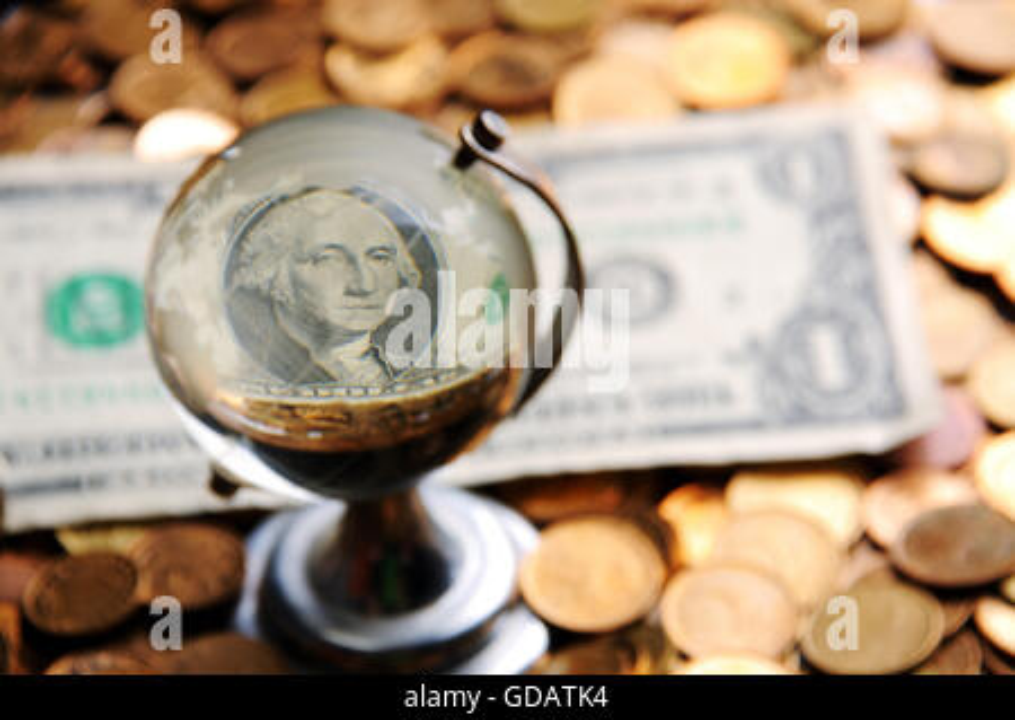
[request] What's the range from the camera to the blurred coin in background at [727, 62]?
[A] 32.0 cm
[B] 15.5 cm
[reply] [A] 32.0 cm
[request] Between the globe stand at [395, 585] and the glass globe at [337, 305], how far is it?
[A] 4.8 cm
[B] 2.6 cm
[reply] [A] 4.8 cm
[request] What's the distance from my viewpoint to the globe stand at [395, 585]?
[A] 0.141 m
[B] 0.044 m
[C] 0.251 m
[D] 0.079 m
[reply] [C] 0.251 m
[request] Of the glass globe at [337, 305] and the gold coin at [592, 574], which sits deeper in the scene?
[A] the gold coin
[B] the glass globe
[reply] [A] the gold coin
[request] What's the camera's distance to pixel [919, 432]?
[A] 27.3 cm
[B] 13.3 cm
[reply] [A] 27.3 cm
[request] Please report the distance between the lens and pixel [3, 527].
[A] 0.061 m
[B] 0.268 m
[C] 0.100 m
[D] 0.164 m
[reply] [B] 0.268 m
